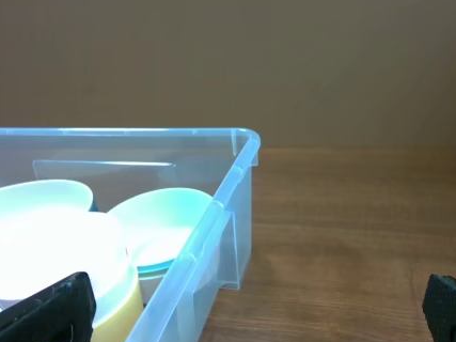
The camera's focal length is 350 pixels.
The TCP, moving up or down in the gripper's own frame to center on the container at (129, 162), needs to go 3.5 in down.
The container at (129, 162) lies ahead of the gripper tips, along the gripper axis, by 11.1 in.
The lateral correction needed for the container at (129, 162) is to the left.
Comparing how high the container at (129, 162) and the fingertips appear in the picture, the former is higher.
